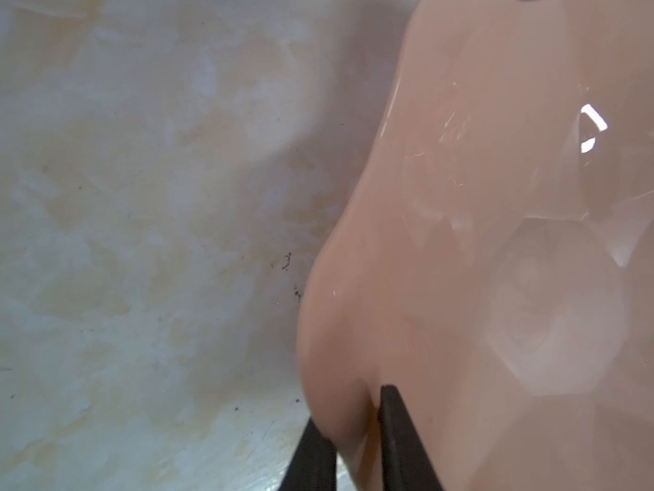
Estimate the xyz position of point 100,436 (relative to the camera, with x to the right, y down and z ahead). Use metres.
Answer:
(-0.085, 0.068, 0.134)

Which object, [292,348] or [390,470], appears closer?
[390,470]

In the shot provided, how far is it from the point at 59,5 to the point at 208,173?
93mm

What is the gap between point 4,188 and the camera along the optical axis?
136 millimetres

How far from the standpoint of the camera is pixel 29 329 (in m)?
0.13

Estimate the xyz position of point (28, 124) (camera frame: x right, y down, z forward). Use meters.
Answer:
(-0.121, -0.047, 0.138)

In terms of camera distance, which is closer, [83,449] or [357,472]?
[357,472]

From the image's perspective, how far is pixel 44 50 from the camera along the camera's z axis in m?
0.14

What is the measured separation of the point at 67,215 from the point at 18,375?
0.06 m

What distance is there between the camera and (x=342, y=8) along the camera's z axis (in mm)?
150

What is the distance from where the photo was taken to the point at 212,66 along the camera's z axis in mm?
144

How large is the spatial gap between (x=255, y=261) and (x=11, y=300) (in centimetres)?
9.0

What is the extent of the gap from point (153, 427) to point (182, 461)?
17 millimetres

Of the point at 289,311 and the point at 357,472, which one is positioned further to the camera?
the point at 289,311

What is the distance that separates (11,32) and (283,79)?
0.11 metres

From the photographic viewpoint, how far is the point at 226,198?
0.465 feet

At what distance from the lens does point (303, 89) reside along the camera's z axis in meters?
0.15

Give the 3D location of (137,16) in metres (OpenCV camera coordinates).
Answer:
(-0.084, -0.096, 0.143)

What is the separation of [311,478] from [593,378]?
0.16 meters

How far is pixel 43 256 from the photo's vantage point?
13.6 centimetres

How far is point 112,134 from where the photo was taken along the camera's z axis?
0.460 ft
